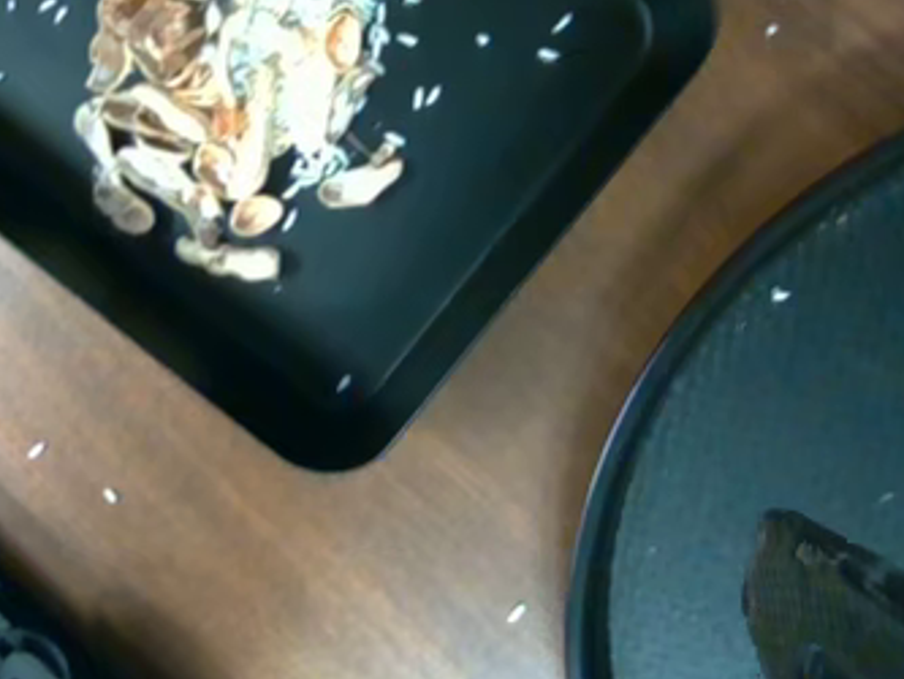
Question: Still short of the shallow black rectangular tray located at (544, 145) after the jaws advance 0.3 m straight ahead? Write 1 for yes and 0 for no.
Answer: 0

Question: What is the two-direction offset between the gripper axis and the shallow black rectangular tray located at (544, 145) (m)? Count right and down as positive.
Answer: [+0.070, +0.022]

